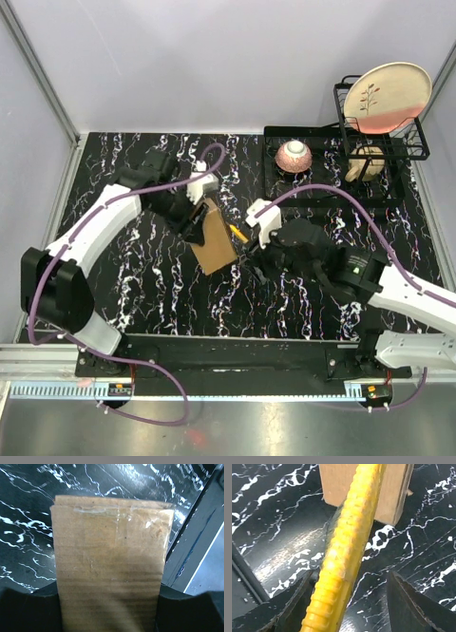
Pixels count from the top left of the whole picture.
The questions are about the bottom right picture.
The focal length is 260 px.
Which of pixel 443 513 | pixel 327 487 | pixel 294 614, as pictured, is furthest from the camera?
pixel 443 513

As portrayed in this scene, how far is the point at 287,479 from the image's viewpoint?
409 millimetres

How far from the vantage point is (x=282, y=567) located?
38.9 centimetres

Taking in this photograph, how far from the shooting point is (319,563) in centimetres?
38.5

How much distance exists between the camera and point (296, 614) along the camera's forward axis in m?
0.086

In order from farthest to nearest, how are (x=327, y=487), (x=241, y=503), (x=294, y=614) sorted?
(x=241, y=503), (x=327, y=487), (x=294, y=614)

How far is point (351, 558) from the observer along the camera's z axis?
93mm

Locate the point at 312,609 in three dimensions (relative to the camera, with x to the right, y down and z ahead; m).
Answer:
(-0.010, 0.020, 0.087)

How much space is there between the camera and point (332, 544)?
0.092 m

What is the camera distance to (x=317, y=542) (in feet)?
1.279

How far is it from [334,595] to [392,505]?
0.207m

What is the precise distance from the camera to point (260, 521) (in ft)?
1.318

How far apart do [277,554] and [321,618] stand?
0.323 m

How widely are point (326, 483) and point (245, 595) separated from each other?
207 millimetres

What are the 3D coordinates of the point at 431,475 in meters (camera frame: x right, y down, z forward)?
(0.133, -0.110, 0.391)

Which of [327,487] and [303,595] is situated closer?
[303,595]

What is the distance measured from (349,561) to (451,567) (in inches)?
12.47

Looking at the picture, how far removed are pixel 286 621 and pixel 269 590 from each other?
0.322 meters

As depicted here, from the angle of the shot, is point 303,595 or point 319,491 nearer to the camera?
point 303,595

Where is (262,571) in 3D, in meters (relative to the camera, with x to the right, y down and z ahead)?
(-0.119, 0.034, 0.390)

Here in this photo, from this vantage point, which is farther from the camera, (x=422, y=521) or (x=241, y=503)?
(x=241, y=503)

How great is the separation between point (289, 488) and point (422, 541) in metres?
0.216

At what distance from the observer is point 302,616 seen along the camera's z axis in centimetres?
8.3
